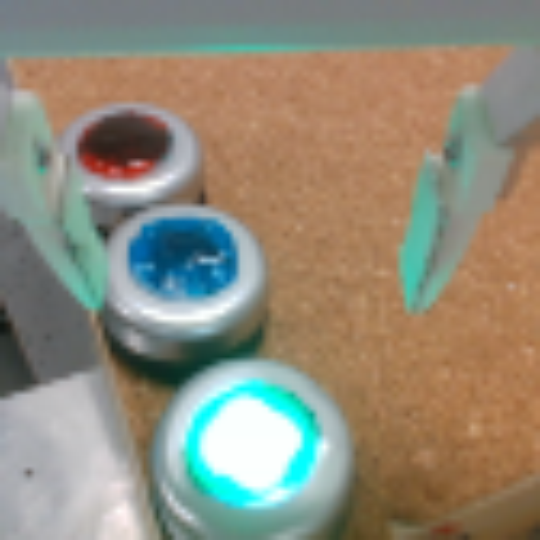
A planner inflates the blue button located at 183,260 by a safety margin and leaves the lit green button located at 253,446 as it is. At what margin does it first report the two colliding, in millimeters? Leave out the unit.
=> 38
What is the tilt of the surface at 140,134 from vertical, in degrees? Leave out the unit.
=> 86
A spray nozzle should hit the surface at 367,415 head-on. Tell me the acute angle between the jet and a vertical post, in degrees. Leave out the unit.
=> 0
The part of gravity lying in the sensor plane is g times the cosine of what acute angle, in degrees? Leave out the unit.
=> 50
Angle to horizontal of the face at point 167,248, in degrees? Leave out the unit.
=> 8
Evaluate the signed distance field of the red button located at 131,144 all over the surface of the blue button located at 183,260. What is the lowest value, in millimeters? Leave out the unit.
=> 33
